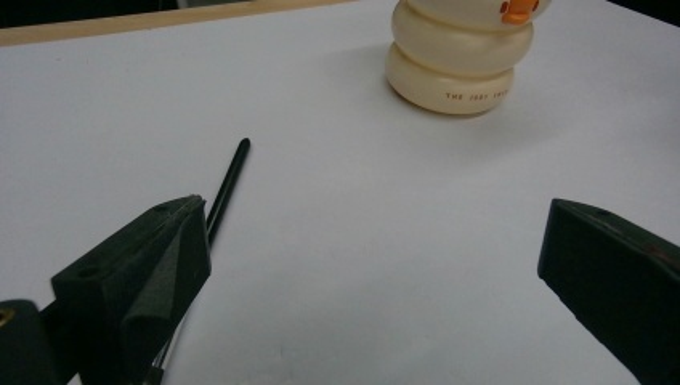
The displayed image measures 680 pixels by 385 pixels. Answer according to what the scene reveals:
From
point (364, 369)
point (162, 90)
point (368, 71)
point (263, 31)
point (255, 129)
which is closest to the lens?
point (364, 369)

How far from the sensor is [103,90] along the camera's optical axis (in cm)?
26.2

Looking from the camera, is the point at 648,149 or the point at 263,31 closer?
the point at 648,149

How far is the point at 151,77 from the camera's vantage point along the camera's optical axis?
0.914 ft

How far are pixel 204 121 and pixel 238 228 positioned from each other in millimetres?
100

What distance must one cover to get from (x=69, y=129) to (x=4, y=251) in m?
0.096

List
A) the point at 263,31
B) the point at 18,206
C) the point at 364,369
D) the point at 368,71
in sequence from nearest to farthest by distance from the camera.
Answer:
the point at 364,369, the point at 18,206, the point at 368,71, the point at 263,31

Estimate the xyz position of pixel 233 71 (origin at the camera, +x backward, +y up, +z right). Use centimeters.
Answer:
(-29.5, 10.3, -9.1)

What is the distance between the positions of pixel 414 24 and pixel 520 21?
0.213ft

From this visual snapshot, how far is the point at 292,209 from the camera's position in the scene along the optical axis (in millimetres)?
197

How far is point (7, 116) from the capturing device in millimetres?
232

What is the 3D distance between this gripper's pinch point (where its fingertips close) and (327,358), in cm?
7.1

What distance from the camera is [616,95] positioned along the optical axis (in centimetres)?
31.0

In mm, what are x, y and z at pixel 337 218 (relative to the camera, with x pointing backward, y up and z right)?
(-195, -15, -1)

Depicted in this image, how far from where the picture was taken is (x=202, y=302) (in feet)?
0.514

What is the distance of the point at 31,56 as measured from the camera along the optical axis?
288mm

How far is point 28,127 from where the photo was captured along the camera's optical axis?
0.741 feet

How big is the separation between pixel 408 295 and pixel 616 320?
0.333ft

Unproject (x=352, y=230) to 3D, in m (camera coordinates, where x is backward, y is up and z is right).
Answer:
(-0.190, -0.020, 0.006)

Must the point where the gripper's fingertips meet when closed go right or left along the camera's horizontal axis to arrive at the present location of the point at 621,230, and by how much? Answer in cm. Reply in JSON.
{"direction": "right", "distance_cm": 4.9}

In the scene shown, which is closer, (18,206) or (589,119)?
(18,206)

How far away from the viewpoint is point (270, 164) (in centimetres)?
22.1

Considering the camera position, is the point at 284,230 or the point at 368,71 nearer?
the point at 284,230

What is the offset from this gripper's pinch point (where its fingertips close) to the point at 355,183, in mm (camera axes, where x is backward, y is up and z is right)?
(-101, 13, 0)

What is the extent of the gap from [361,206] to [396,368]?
0.088m

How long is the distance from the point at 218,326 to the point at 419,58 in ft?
0.685

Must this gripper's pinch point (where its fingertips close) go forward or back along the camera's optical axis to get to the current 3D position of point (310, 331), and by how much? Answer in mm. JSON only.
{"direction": "forward", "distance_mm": 38}
